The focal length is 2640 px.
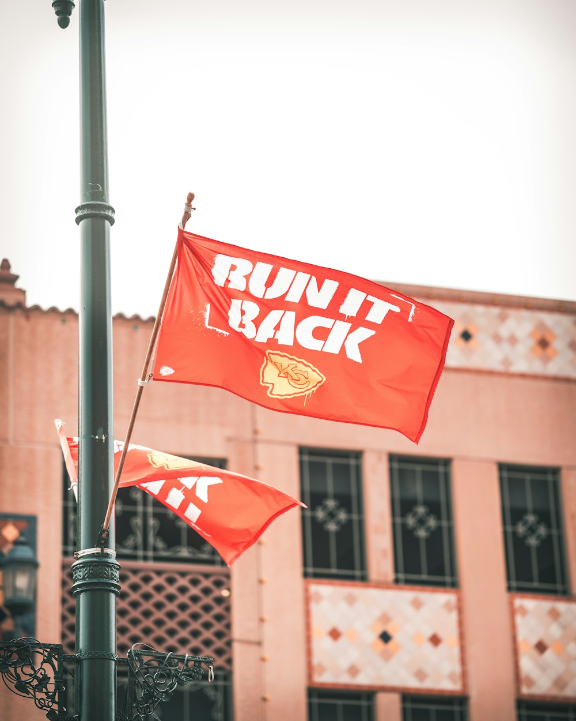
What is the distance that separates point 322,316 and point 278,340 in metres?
0.39

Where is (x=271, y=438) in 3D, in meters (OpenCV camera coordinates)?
(-0.24, 1.13, 38.34)

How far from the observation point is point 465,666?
3774 cm

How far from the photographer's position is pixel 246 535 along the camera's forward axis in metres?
20.2

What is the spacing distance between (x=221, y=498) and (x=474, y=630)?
18.1 metres

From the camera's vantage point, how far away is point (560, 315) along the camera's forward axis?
139ft

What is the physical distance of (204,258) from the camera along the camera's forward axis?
17.3m

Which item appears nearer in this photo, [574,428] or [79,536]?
[79,536]

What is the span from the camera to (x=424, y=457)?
39.7 metres

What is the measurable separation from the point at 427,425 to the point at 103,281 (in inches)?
919

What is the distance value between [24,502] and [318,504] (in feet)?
16.2

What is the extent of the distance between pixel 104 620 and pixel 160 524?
72.4 ft

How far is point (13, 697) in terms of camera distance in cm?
3336

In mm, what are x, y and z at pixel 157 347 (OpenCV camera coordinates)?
(-821, -82, 16621)

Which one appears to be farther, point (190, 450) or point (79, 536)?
point (190, 450)

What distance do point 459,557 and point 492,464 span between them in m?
1.98

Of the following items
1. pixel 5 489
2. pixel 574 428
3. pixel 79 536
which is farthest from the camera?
pixel 574 428

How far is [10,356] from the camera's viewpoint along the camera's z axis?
37.0 meters

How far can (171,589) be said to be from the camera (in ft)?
119

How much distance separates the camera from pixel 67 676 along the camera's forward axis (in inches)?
1401

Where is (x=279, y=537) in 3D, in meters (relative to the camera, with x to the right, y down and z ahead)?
(-0.13, 2.50, 37.26)

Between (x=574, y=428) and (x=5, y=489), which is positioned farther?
(x=574, y=428)

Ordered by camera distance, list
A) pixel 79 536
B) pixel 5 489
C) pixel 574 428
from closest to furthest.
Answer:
pixel 79 536
pixel 5 489
pixel 574 428
